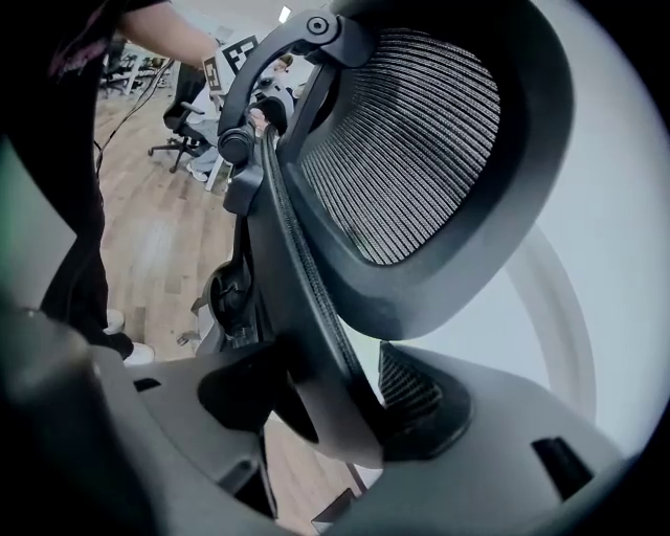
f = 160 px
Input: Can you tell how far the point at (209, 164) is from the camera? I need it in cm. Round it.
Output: About 116 centimeters
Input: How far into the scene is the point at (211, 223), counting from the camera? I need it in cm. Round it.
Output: About 112 centimeters
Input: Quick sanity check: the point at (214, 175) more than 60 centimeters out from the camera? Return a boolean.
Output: True
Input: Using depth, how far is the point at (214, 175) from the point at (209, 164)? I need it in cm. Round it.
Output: About 14 centimeters
